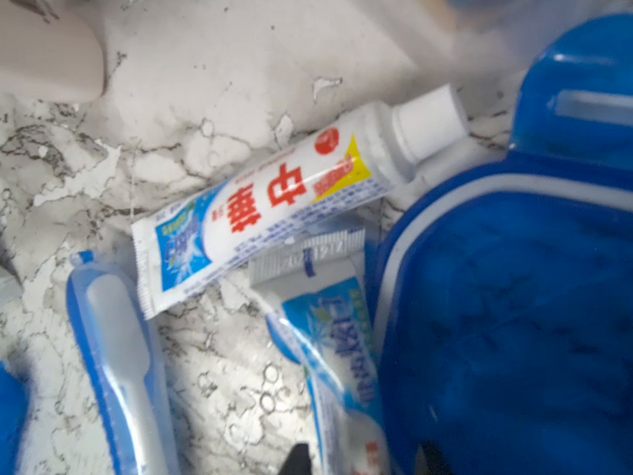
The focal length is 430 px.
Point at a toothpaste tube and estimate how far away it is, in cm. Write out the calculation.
Position in the image: (347, 165)
Edge pixels: (276, 157), (310, 223)
Span in the image = sqrt((310 - 276)^2 + (223 - 157)^2) = 74 px
Actual span ≈ 1.6 cm
Distance from the camera = focal length * actual span / span in the image = 430 * 1.6 / 74 = 9.3 cm
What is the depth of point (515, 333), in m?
0.096
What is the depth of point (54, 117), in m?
0.157
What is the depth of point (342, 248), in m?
0.103
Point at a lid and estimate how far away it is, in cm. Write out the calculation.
Position in the image: (429, 122)
Edge pixels: (398, 138), (462, 110)
Span in the image = sqrt((462 - 398)^2 + (138 - 110)^2) = 70 px
Actual span ≈ 1.4 cm
Distance from the camera = focal length * actual span / span in the image = 430 * 1.4 / 70 = 8.6 cm
